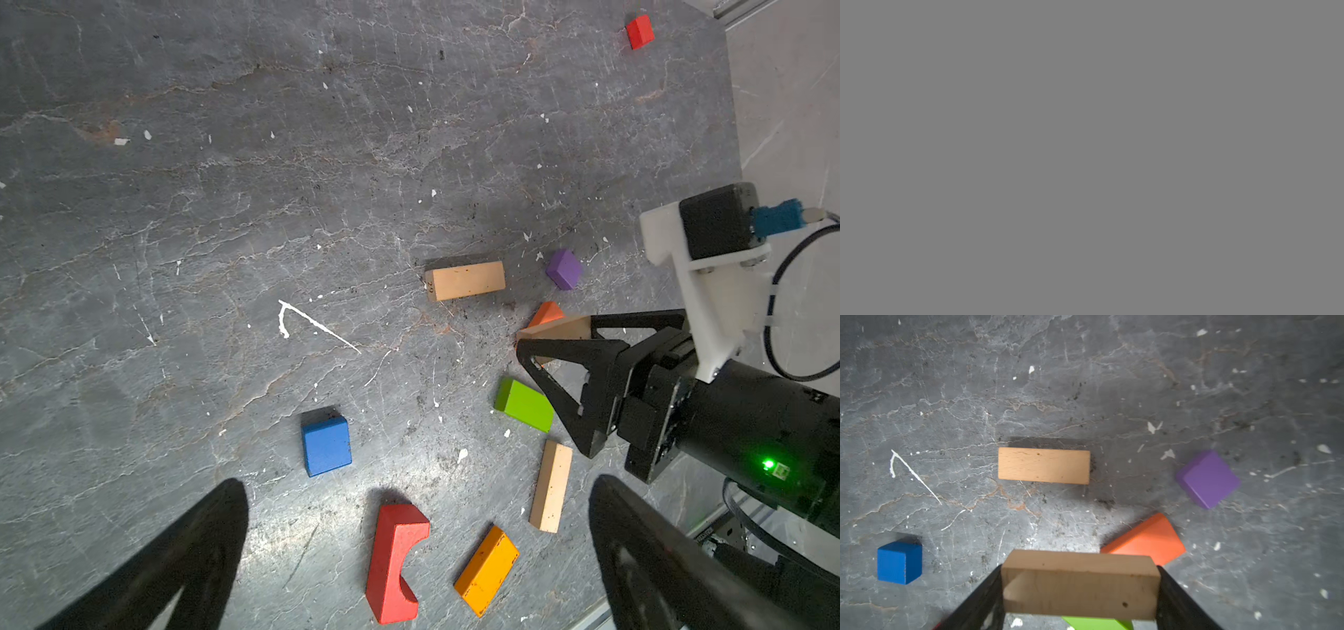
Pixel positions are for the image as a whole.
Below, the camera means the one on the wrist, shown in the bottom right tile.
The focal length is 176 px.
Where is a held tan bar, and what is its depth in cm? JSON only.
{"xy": [1079, 587], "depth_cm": 8.3}
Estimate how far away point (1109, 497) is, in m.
0.15
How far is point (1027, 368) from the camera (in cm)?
15.1
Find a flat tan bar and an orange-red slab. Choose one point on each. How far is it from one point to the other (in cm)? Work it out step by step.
Flat tan bar: pixel (1043, 466), depth ~ 14.0 cm
Orange-red slab: pixel (1148, 541), depth ~ 13.4 cm
Gap in the image plane ~ 9.6 cm
Depth gap = 14.0 - 13.4 = 0.6 cm
Straight-line distance = sqrt(gap in the image plane**2 + depth gap**2) = sqrt(9.6**2 + 0.6**2) = 9.6 cm
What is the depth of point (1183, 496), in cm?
14.4
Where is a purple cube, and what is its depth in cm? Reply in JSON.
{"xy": [1207, 478], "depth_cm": 12.6}
